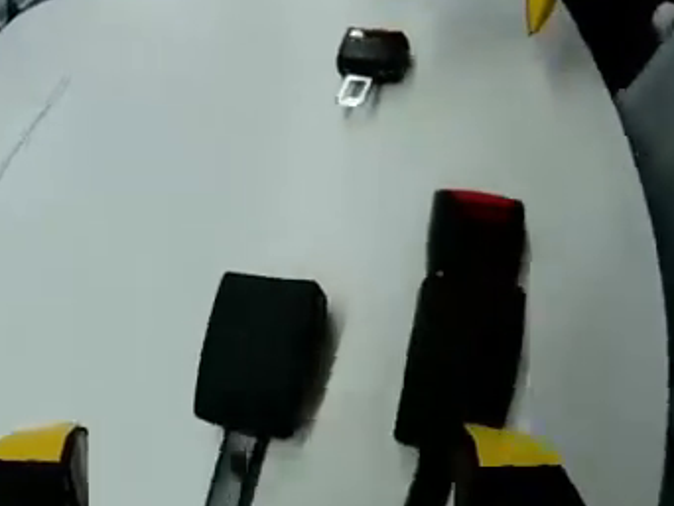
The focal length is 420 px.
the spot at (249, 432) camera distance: 0.18m.
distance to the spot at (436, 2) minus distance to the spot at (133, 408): 0.16m.
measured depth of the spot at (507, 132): 0.27m.
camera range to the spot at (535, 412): 0.18m.
